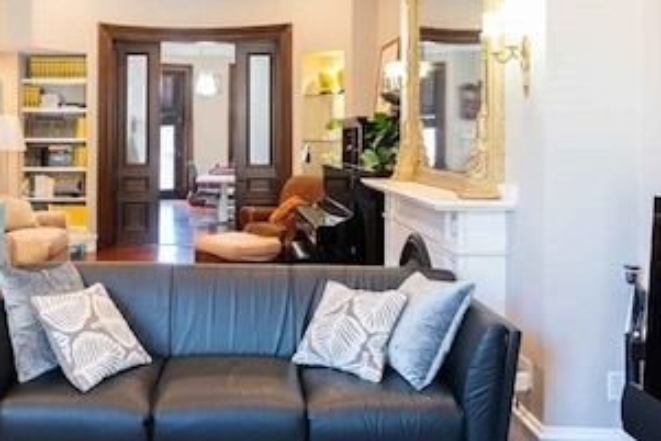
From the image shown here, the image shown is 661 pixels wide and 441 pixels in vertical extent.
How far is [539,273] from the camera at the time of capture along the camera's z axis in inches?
124

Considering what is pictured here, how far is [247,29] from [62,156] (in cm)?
251

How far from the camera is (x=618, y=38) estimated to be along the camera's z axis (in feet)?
10.1

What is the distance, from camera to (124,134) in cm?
822

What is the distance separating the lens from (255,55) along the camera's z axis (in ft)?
27.1

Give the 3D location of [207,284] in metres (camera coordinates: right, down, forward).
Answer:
(-0.55, 0.28, 3.28)

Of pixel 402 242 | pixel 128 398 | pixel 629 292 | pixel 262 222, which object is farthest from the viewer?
pixel 262 222

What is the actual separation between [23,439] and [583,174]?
2.34 m

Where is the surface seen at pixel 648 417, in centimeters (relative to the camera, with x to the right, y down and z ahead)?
(86, 54, 223)

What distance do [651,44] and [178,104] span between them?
1177 cm

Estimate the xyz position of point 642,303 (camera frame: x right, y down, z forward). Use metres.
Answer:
(1.13, 0.30, 2.95)

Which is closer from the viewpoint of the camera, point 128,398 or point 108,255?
point 128,398

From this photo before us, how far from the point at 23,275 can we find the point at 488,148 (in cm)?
213

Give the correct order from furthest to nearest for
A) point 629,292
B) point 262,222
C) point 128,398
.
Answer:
point 262,222 → point 629,292 → point 128,398

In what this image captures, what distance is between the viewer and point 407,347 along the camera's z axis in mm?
2841

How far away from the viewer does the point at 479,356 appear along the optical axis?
8.73 ft

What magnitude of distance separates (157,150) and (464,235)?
5710 millimetres

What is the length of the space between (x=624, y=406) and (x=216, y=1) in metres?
6.82

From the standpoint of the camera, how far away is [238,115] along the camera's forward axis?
27.6 feet

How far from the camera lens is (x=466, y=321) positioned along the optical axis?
285cm

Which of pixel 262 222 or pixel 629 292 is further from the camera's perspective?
pixel 262 222

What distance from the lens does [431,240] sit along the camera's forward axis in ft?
12.5

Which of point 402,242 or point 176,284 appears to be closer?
point 176,284
